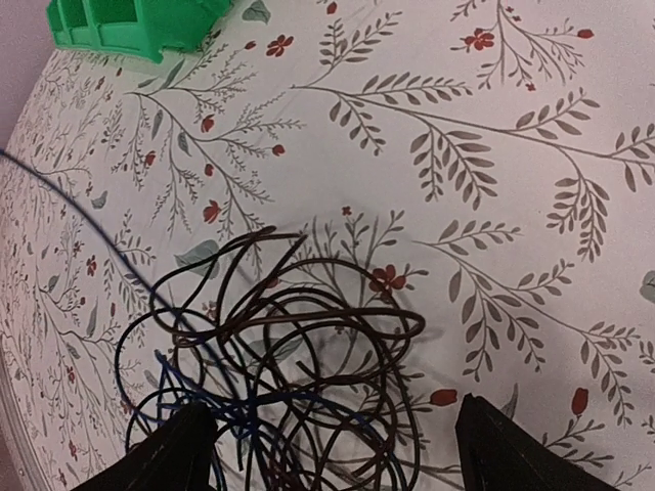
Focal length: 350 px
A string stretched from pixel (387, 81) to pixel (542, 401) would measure 142 mm.
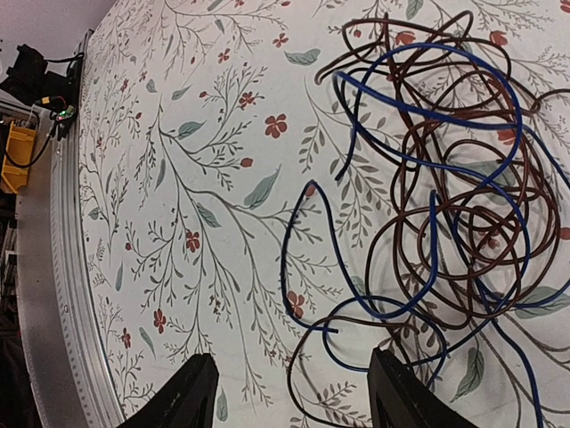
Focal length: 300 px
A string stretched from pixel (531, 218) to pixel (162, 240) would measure 236 mm.
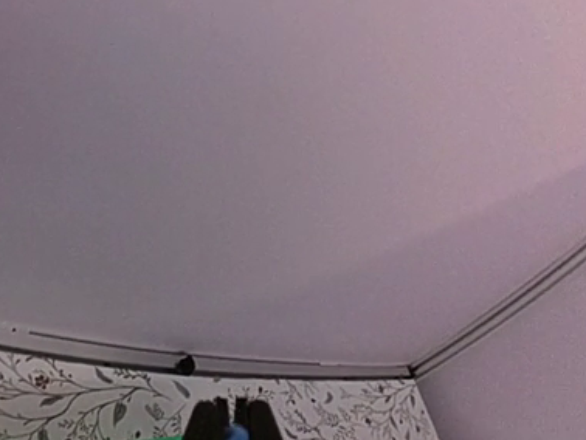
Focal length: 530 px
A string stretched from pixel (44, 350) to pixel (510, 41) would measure 565 mm.
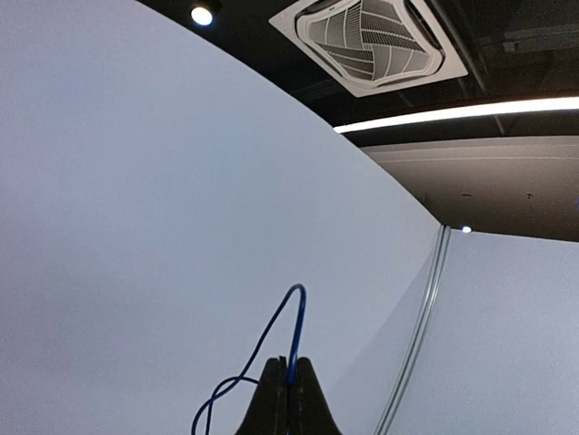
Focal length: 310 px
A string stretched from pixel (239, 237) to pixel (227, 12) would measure 2519 mm.
